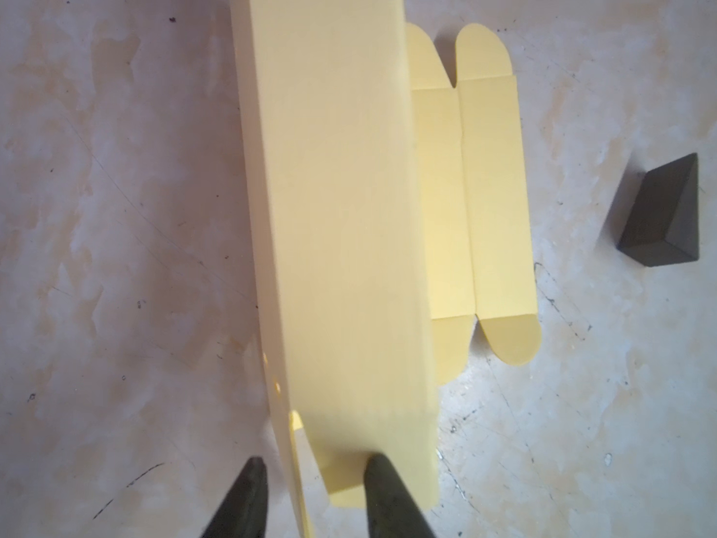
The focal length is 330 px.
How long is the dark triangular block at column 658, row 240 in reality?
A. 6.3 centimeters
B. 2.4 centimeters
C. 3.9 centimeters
A

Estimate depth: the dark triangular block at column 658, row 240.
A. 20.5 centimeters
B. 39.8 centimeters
A

